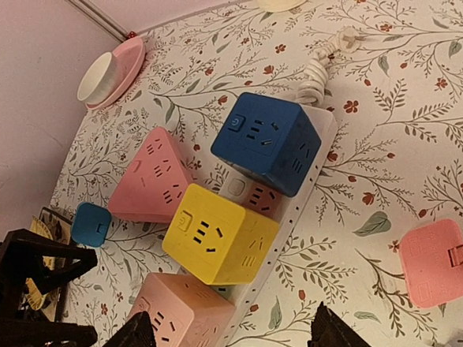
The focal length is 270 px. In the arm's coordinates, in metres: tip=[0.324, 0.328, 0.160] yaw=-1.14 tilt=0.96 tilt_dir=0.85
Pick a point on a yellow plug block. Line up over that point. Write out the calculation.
Yellow plug block: at (216, 238)
Where the gripper would land: (319, 302)
Error right in the image ≈ -0.046 m
Error up in the image ≈ 0.051 m
Image right, in the arm's axes = (cos(yaw), sin(yaw)) = (cos(-1.14), sin(-1.14)) = (0.418, -0.909)
Image up, in the arm's axes = (-sin(yaw), cos(yaw)) = (0.909, 0.418)
Move = error right × image right + error up × image up = -0.046 × (0.418, -0.909) + 0.051 × (0.909, 0.418) = (0.027, 0.063) m
New position = tip + move = (0.324, 0.328) + (0.027, 0.063) = (0.351, 0.391) m
Length of the move = √(0.027² + 0.063²) = 0.069 m
Lined up before moving (within 0.02 m)? 0.069 ≥ 0.02, so no
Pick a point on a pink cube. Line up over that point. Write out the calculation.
Pink cube: at (190, 315)
Where the gripper would land: (319, 302)
Error right in the image ≈ -0.070 m
Error up in the image ≈ -0.002 m
Image right, in the arm's axes = (cos(yaw), sin(yaw)) = (cos(-1.14), sin(-1.14)) = (0.418, -0.909)
Image up, in the arm's axes = (-sin(yaw), cos(yaw)) = (0.909, 0.418)
Move = error right × image right + error up × image up = -0.070 × (0.418, -0.909) + (-0.002) × (0.909, 0.418) = (-0.031, 0.063) m
New position = tip + move = (0.324, 0.328) + (-0.031, 0.063) = (0.293, 0.391) m
Length of the move = √((-0.031)² + 0.063²) = 0.070 m
Lined up before moving (within 0.02 m)? 0.070 ≥ 0.02, so no
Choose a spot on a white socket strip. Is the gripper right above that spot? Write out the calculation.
White socket strip: at (242, 295)
Where the gripper would land: (319, 302)
Error right in the image ≈ -0.061 m
Error up in the image ≈ 0.013 m
Image right, in the arm's axes = (cos(yaw), sin(yaw)) = (cos(-1.14), sin(-1.14)) = (0.418, -0.909)
Image up, in the arm's axes = (-sin(yaw), cos(yaw)) = (0.909, 0.418)
Move = error right × image right + error up × image up = -0.061 × (0.418, -0.909) + 0.013 × (0.909, 0.418) = (-0.014, 0.061) m
New position = tip + move = (0.324, 0.328) + (-0.014, 0.061) = (0.310, 0.389) m
Length of the move = √((-0.014)² + 0.061²) = 0.063 m
Lined up (within 0.02 m)? 0.063 ≥ 0.02, so no
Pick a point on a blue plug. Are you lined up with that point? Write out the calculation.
Blue plug: at (269, 139)
Where the gripper would land: (319, 302)
Error right in the image ≈ -0.002 m
Error up in the image ≈ 0.114 m
Image right, in the arm's axes = (cos(yaw), sin(yaw)) = (cos(-1.14), sin(-1.14)) = (0.418, -0.909)
Image up, in the arm's axes = (-sin(yaw), cos(yaw)) = (0.909, 0.418)
Move = error right × image right + error up × image up = -0.002 × (0.418, -0.909) + 0.114 × (0.909, 0.418) = (0.103, 0.049) m
New position = tip + move = (0.324, 0.328) + (0.103, 0.049) = (0.427, 0.377) m
Length of the move = √(0.103² + 0.049²) = 0.114 m
Lined up (within 0.02 m)? 0.114 ≥ 0.02, so no
